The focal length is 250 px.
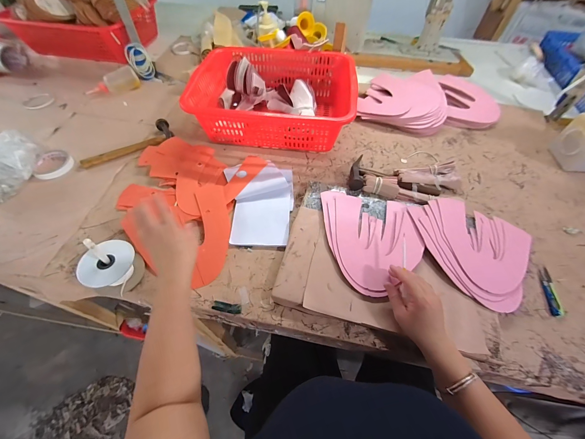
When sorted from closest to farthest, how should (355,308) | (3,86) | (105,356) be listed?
(355,308), (3,86), (105,356)

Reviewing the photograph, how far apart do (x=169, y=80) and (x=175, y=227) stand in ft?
2.30

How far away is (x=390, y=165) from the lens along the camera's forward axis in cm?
68.0

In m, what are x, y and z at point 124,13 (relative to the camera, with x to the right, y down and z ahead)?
(-0.487, -0.598, 0.733)

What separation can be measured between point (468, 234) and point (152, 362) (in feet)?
2.01

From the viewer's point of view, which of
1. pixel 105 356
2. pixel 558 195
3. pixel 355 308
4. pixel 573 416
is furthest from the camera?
pixel 105 356

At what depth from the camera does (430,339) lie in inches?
15.04

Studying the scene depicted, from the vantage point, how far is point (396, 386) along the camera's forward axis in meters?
0.32

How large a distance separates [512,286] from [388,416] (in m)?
0.37

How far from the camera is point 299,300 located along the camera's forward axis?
1.492 feet

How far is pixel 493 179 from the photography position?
66.0 centimetres

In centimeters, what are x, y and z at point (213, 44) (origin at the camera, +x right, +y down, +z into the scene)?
(-25.6, -56.7, 81.6)

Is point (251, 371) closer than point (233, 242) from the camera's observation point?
No

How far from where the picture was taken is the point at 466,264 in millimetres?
478

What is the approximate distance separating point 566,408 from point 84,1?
5.213 ft

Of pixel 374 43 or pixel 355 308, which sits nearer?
pixel 355 308

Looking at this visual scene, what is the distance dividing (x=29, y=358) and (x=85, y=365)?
0.736ft

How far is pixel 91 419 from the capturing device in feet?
2.99

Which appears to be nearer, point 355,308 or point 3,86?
point 355,308

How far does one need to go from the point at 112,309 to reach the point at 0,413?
555mm

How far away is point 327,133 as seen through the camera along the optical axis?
61.9 centimetres

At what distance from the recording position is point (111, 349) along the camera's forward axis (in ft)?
3.45

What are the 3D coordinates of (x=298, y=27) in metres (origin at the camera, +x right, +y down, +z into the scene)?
(0.018, -0.605, 0.795)
